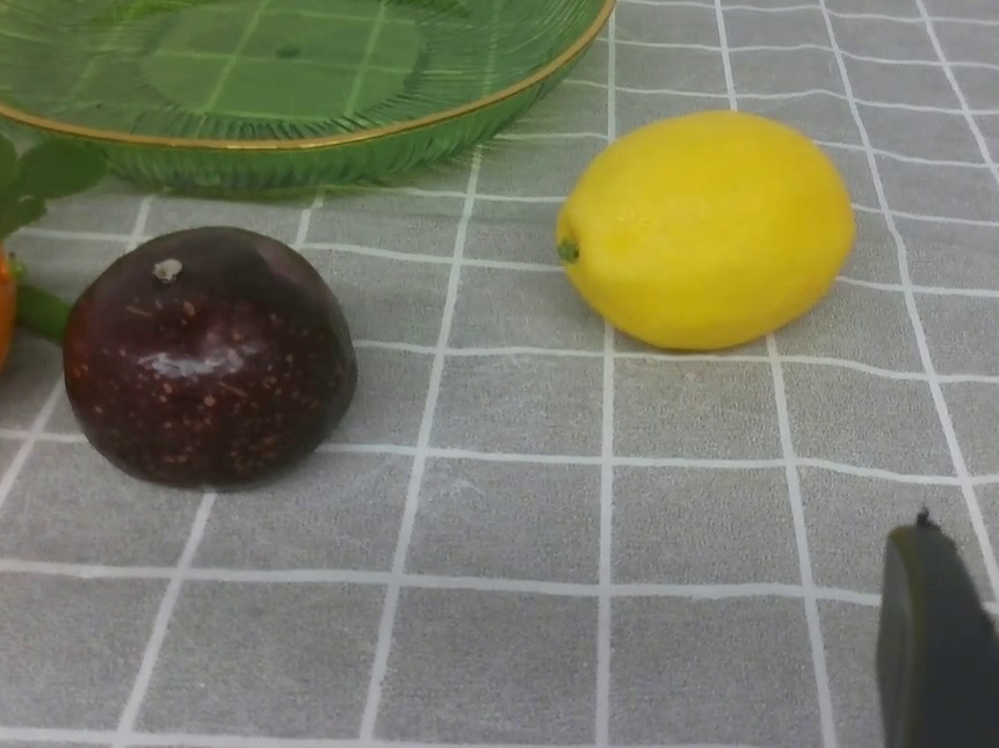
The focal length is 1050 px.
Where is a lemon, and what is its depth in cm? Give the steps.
Position in the image: (707, 230)
Endpoints: (580, 293), (834, 166)
Apparent size = √((834 - 580)² + (293 - 166)²) = 284 px
Physical size ≈ 8.0 cm
Distance = focal length × physical size / apparent size = 1050 × 8.0 / 284 = 29.6 cm
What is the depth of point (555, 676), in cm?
23.5
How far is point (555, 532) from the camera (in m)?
0.263
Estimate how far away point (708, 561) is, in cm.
26.0
